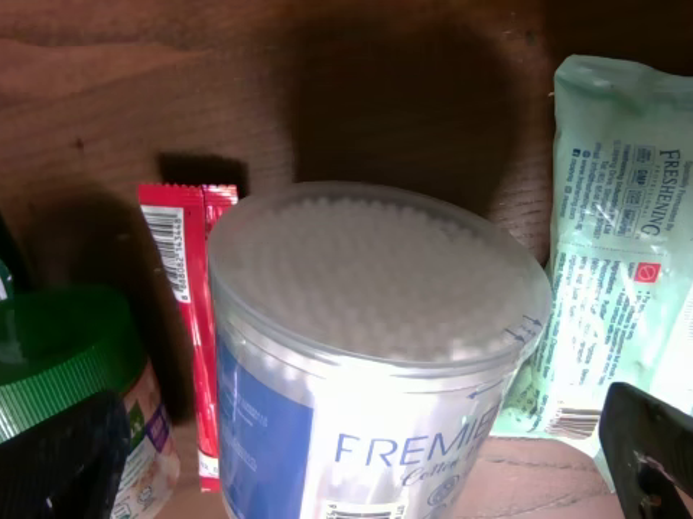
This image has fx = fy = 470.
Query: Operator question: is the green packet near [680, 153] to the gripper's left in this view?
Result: No
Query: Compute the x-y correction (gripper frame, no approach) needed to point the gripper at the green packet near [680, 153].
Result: Right 0.072 m and up 0.049 m
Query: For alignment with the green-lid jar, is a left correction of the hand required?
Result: Yes
